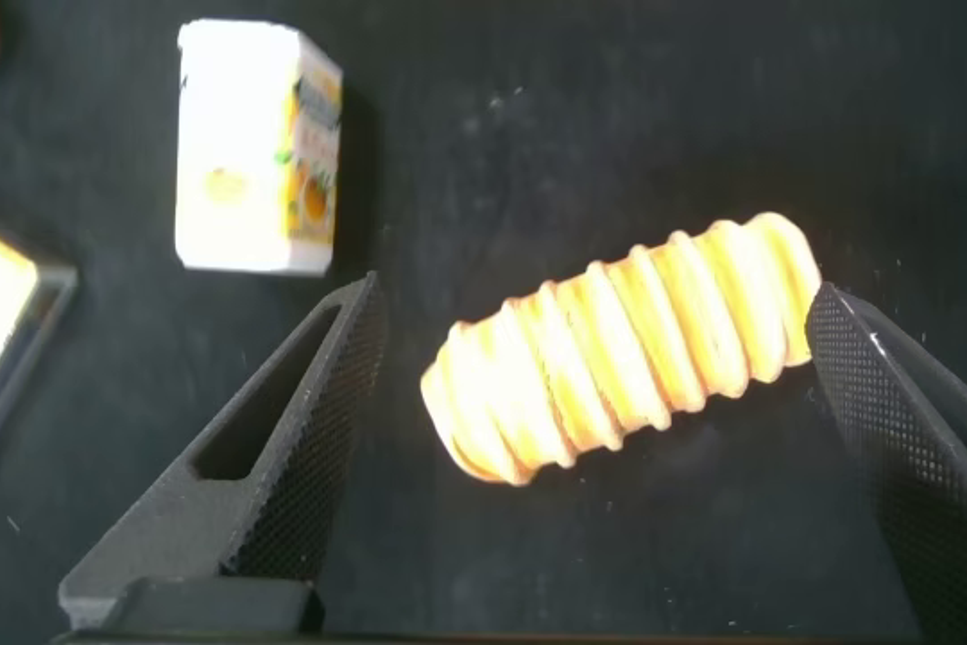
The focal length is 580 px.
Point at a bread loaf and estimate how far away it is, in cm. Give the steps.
Location: (620, 350)
Edges: (437, 427), (816, 266)
Size in pixels = sqrt((816 - 437)**2 + (427 - 266)**2) = 412 px
Actual size ~ 13.9 cm
Distance = focal length * actual size / size in pixels = 580 * 13.9 / 412 = 19.6 cm
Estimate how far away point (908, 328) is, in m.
0.218
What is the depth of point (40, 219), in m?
0.240
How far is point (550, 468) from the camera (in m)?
0.230
